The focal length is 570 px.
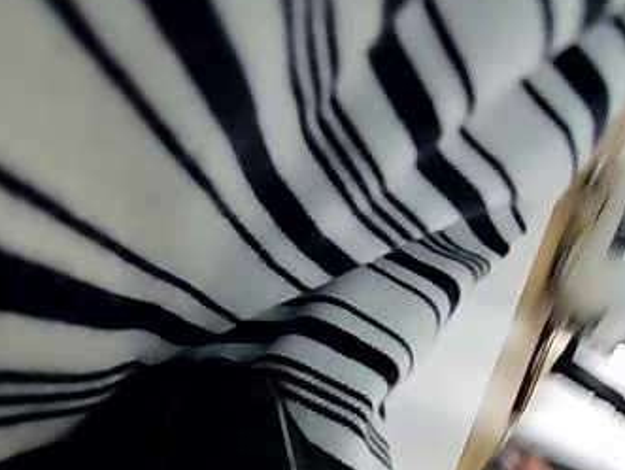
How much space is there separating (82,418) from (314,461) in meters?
0.032

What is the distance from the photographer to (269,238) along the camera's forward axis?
0.089 m

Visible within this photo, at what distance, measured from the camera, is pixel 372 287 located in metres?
0.111

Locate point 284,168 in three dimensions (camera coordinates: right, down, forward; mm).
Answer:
(-4, -9, 84)

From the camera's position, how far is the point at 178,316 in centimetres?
8.3

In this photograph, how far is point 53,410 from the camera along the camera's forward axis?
6.8cm

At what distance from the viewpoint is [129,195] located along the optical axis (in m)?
0.066

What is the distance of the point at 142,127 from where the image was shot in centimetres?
6.6

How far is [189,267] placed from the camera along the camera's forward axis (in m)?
0.080

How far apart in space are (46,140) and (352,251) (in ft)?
0.201

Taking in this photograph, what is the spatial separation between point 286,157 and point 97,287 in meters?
0.032

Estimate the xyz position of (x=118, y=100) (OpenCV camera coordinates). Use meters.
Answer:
(-0.021, -0.015, 0.063)

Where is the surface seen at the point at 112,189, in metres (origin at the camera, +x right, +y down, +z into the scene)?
(-0.023, -0.005, 0.065)

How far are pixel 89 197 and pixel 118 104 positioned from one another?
1.0cm

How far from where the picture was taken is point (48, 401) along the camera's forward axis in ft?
0.218

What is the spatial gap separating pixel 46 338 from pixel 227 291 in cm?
3.1

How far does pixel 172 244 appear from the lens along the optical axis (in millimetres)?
75
